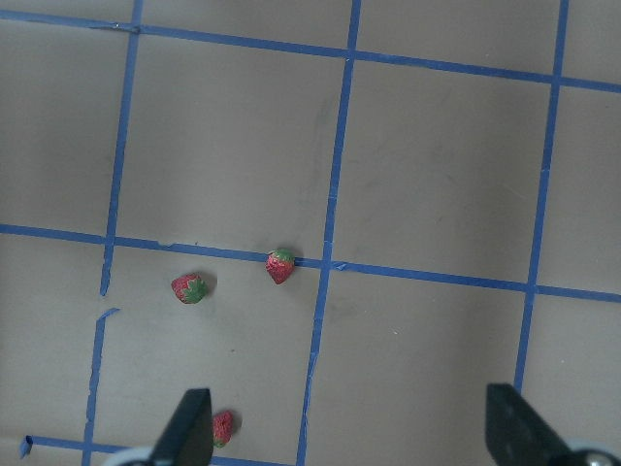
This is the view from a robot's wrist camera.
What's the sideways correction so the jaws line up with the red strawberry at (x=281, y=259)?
I'd say 5 centimeters to the left.
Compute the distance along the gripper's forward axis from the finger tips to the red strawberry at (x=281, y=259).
That'd be 32 centimeters.
